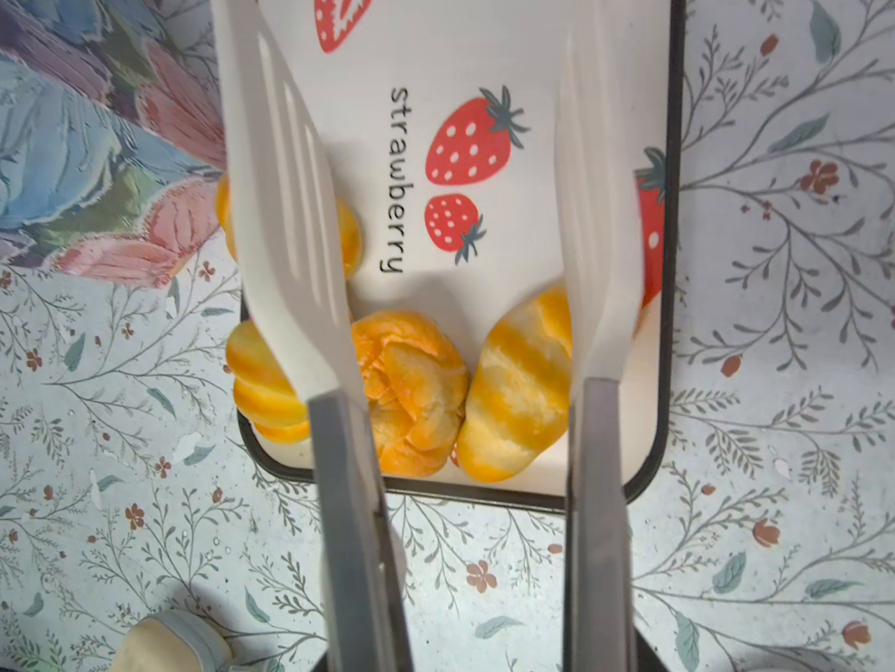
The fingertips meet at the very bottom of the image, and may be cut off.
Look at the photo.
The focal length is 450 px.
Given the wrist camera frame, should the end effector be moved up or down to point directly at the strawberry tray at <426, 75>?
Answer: Up
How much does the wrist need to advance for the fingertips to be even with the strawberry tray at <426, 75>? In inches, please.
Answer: 10.4 inches
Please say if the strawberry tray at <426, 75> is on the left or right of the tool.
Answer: Left
